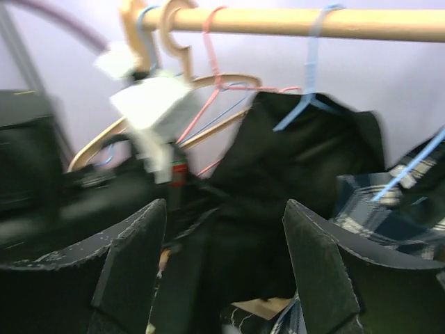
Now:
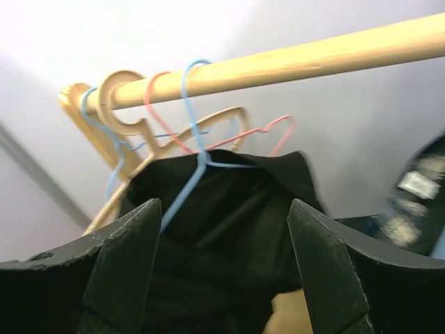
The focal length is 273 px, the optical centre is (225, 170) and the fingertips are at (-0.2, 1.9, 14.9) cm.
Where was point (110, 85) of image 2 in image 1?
[171, 7]
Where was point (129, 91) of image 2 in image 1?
[190, 16]
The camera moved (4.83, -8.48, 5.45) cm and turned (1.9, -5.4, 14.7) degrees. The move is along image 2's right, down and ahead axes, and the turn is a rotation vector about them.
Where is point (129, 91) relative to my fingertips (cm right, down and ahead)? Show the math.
Same point in image 1: (190, 16)
Lens distortion: small
Without the rotation = (190, 16) rotated by (-1.9, 5.4, -14.7) degrees = (180, 40)
Shift in x = 180 - 129 = 51 px
Pixels from centre = 180 - 225 = -45 px
Depth = (focal length × move right - pixels from centre × move ahead) / shift = (273 × 4.83 - (-45) × 5.45) / 51 = (1318.59 - (-245.25)) / 51 = 1563.84 / 51 = 30.7 cm
Right of the camera = (x - centre x) × depth / focal length = (129 - 225) × 30.7 / 273 = -10.8 cm
Down from the camera = (y - centre y) × depth / focal length = (91 - 170) × 30.7 / 273 = -8.9 cm
From the fingertips = (right, down, depth) - fingertips = (-10.8, -8.9, 30.7) - (-0.2, 1.9, 14.9) = (-10.6, -10.8, 15.8) cm
Would the fingertips close on that exact spot? no
